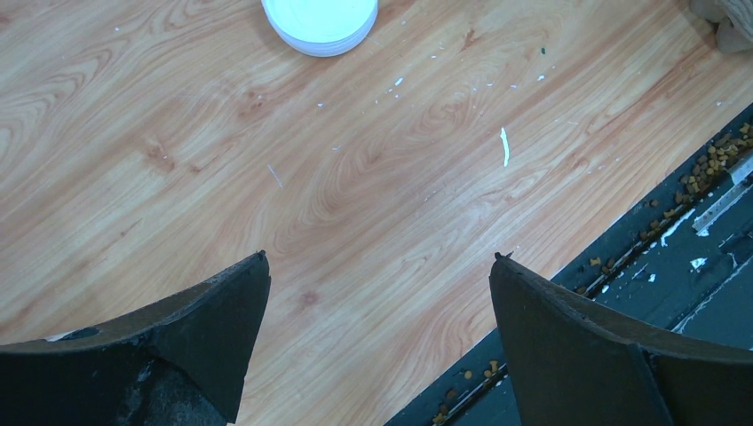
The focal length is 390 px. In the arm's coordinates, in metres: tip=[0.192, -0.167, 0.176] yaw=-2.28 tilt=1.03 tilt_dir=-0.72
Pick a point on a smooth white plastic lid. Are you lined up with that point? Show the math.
Smooth white plastic lid: at (322, 27)
Where the gripper would land if lowered vertically: (375, 265)
Gap right in the picture: about -0.047 m
Gap up in the picture: about 0.188 m
Picture right, in the arm's axes = (cos(yaw), sin(yaw)) = (cos(-2.28), sin(-2.28)) = (-0.651, -0.759)
Picture up, in the arm's axes = (-sin(yaw), cos(yaw)) = (0.759, -0.651)
Move = gap right * picture right + gap up * picture up = -0.047 * (-0.651, -0.759) + 0.188 * (0.759, -0.651) = (0.173, -0.087) m
New position = tip + move = (0.192, -0.167) + (0.173, -0.087) = (0.365, -0.254) m
Length of the move = sqrt(0.173^2 + (-0.087)^2) = 0.194 m
Lined up (within 0.02 m)? 0.194 >= 0.02, so no
